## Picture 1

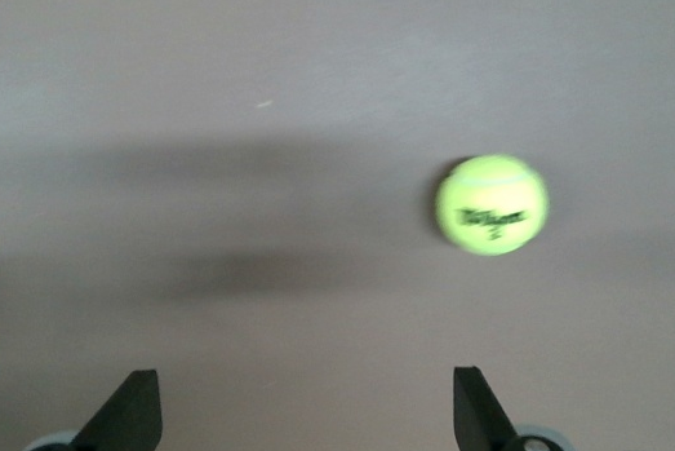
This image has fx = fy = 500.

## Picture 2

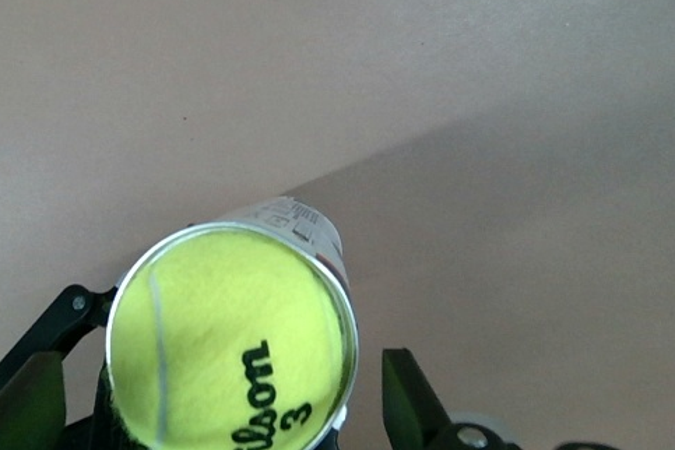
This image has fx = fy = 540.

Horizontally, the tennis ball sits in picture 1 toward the right.
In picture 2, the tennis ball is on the left.
